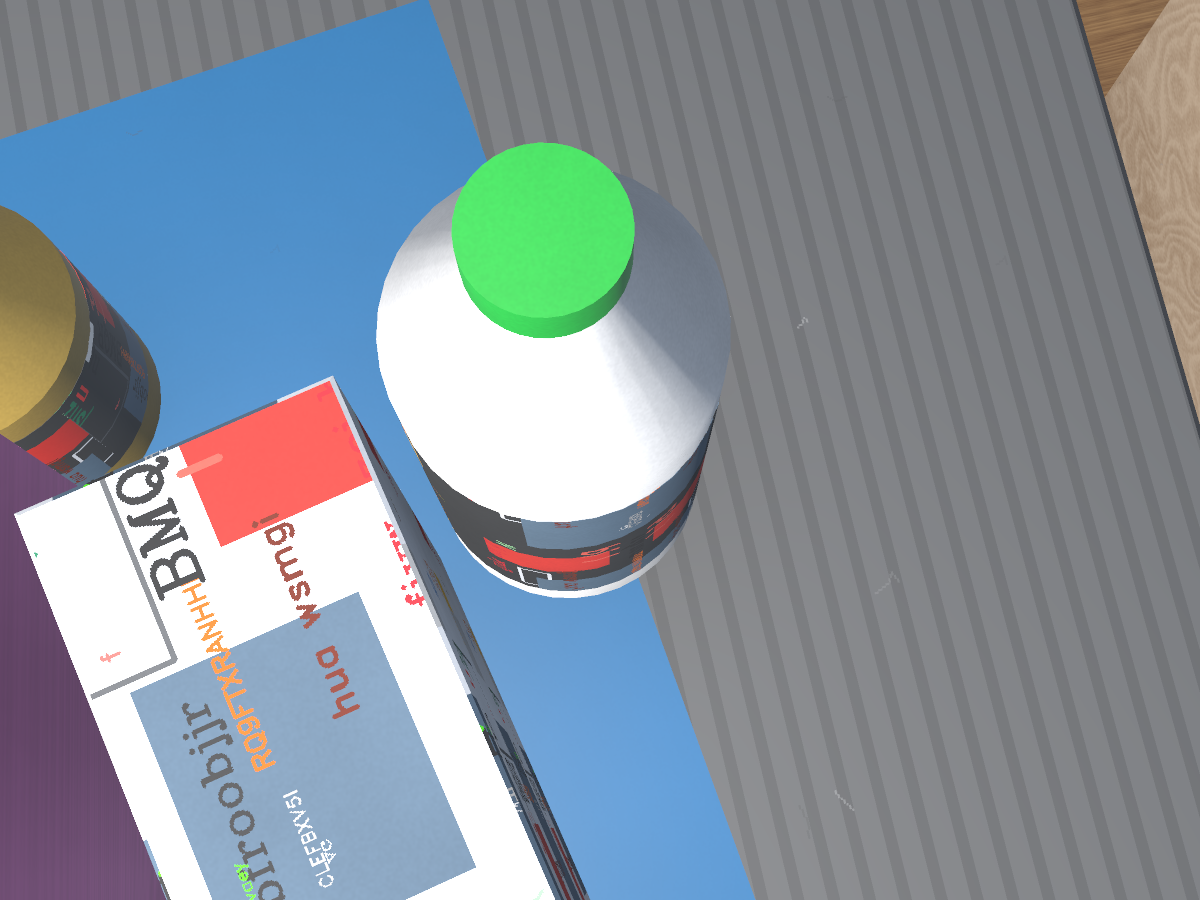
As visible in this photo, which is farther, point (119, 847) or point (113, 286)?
point (113, 286)

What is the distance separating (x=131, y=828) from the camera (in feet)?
1.49

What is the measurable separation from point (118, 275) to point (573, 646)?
0.16m

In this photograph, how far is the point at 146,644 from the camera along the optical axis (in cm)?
30.1

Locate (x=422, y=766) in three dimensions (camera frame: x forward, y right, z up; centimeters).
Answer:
(29.7, -2.7, -4.9)

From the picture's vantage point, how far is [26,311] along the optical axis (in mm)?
426

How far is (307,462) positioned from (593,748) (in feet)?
0.70

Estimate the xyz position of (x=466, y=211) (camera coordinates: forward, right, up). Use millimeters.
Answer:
(315, -22, 39)

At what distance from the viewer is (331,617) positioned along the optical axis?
30.2 cm

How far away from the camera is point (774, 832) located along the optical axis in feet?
1.64

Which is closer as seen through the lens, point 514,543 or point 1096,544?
point 514,543

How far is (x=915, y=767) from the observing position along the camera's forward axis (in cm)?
50.2

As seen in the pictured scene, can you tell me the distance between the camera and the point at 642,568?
0.50 metres

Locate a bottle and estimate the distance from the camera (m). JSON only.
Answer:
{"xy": [557, 367], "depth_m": 0.338}

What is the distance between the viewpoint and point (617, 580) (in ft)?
1.62

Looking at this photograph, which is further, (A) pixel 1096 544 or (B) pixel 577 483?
(A) pixel 1096 544

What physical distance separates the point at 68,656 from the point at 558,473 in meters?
0.12

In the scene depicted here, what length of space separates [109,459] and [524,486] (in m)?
0.17
